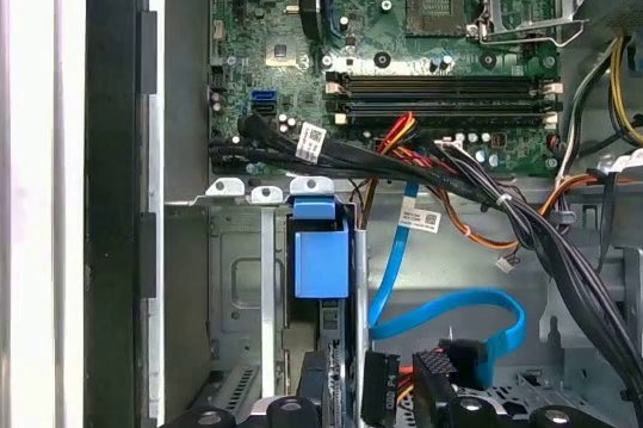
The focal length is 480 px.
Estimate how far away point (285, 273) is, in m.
0.195
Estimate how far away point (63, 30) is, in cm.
34.8
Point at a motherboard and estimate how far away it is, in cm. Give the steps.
Location: (362, 12)
Opposite edges: (211, 31), (556, 37)
Apparent span = sqrt((556 - 211)^2 + (37 - 31)^2) = 345 px
Real span ≈ 23.9 cm
Distance = focal length * real span / apparent span = 480 * 23.9 / 345 = 33.3 cm
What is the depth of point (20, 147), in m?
0.346
